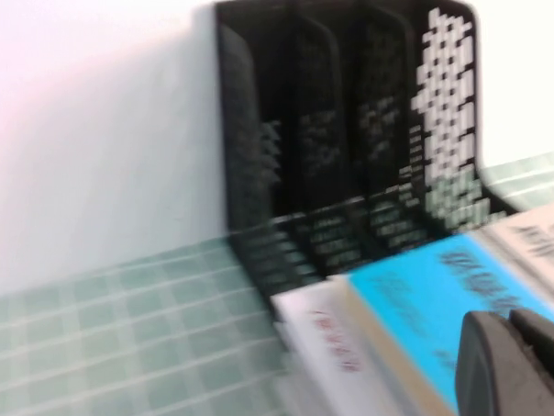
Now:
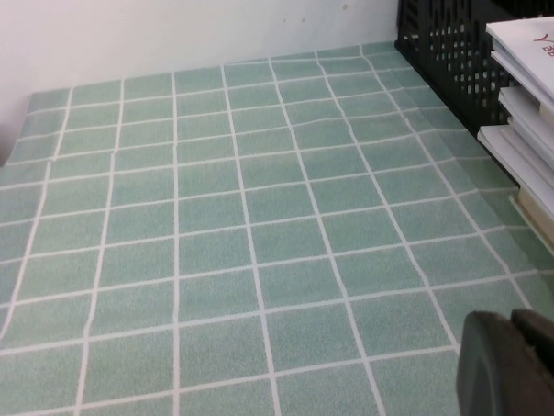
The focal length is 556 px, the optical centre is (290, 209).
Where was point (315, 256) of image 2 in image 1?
out of view
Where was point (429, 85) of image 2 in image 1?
[254, 287]
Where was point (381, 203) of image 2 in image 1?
out of view
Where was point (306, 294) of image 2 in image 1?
out of view
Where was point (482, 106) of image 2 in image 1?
hidden
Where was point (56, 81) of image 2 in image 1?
out of view
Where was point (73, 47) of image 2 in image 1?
out of view
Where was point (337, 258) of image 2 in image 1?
out of view
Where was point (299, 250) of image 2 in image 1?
out of view
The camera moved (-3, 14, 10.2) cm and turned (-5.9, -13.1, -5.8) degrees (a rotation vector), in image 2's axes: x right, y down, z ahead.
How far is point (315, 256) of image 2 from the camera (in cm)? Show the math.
In image 1: out of view, so can't triangulate
Depth ≈ 35.8 cm
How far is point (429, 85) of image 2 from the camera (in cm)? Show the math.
In image 1: (254, 287)
Lens distortion: small
With the camera's turn undone = (254, 287) rotated by (5.9, 13.1, 5.8) degrees = (377, 232)
Shift in y = 232 - 85 = 147 px
Pixels from centre = 232 - 209 = 23 px
Depth = (focal length · move down - pixels from centre · move ahead) / shift = (556 · 14 - 23 · 10.2) / 147 = (7784 - 234.6) / 147 = 7549.4 / 147 = 51.4 cm
